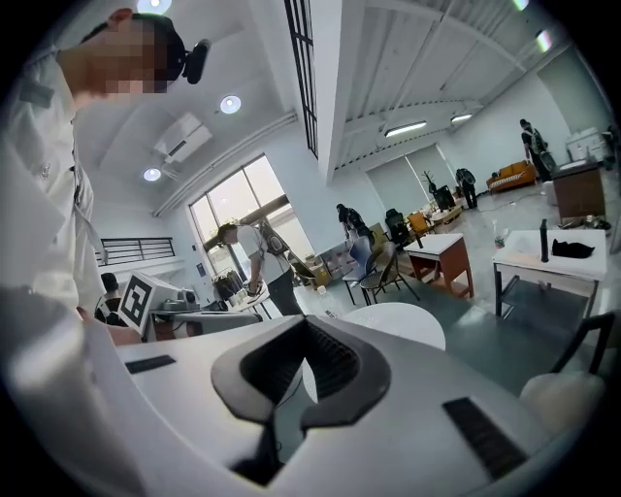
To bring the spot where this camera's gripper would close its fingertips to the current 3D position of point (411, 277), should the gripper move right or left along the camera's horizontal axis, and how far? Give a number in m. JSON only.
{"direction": "right", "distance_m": 1.461}

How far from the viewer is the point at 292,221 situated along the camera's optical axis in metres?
4.491

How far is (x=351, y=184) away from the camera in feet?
13.254

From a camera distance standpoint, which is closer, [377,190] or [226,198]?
[377,190]

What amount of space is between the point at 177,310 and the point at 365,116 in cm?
323.8

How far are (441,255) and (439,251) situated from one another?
0.172 feet

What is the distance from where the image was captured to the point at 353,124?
2061 mm

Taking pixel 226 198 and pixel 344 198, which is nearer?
pixel 344 198

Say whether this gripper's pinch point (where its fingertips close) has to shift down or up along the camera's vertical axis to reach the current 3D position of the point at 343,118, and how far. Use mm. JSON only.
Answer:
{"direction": "up", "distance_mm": 1775}

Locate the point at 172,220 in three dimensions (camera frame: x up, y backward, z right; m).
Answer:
(0.937, -4.558, -5.376)

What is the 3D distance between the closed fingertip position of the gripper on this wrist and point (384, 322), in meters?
0.587

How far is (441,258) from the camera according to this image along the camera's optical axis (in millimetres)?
1101

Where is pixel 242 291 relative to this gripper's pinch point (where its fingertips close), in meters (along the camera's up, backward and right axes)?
(-1.482, -4.327, -2.142)

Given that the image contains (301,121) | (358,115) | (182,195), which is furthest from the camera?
(182,195)

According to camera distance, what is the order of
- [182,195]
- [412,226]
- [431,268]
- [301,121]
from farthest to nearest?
1. [182,195]
2. [301,121]
3. [412,226]
4. [431,268]

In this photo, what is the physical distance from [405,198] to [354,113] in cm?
318.6

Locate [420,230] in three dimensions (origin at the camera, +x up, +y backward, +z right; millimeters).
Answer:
(359, -3234, 2883)

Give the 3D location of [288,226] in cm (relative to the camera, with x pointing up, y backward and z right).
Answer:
(55.4, -451.1, -60.6)

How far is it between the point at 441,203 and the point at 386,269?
166.15 inches

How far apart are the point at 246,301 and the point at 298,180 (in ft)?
11.830

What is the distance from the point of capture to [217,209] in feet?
15.376

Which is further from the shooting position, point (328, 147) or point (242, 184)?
point (242, 184)

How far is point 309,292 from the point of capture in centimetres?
361.0

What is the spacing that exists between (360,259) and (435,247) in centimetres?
102.7

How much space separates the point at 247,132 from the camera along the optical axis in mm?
3687

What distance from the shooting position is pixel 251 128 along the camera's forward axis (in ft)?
12.019

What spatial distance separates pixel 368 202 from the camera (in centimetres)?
400.8
